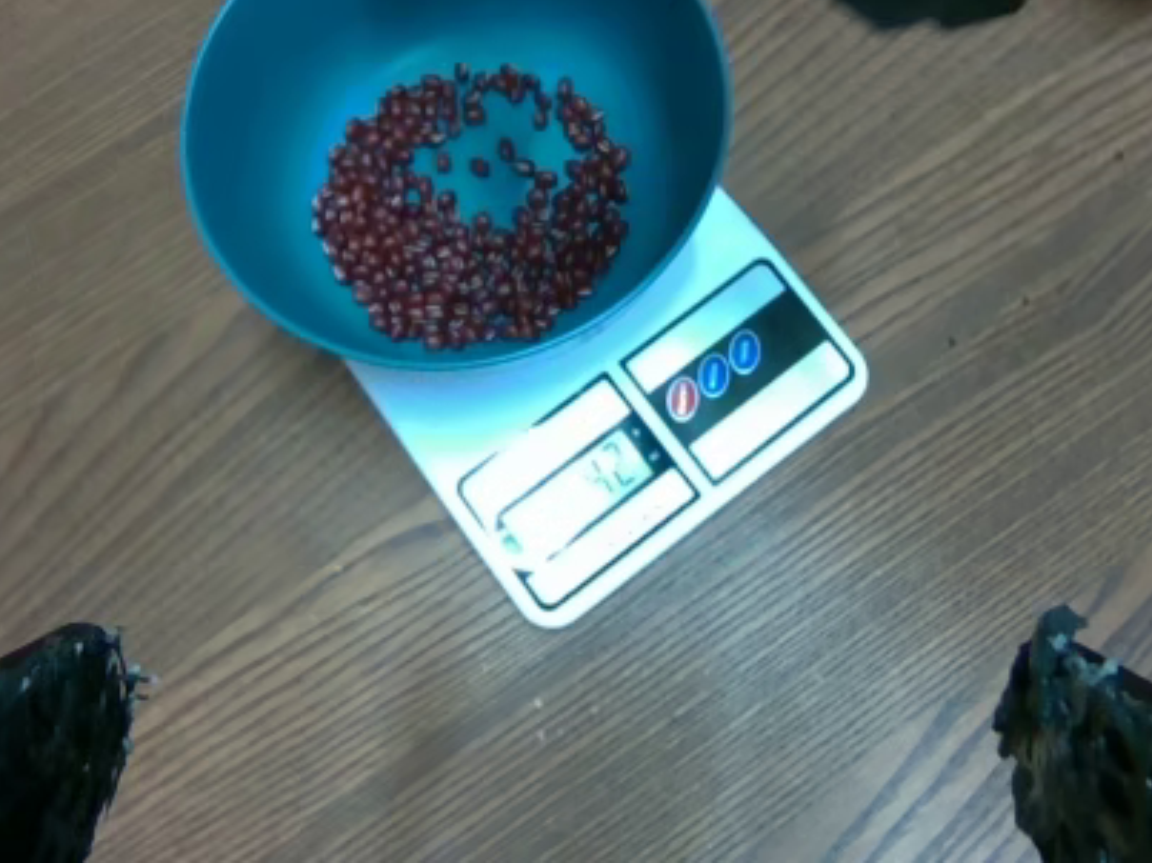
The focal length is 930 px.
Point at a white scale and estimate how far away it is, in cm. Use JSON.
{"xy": [584, 447], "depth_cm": 33.2}
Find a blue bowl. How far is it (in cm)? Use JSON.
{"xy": [335, 24], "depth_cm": 32.8}
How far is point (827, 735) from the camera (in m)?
0.32
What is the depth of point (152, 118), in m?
0.41
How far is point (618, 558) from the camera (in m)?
0.32
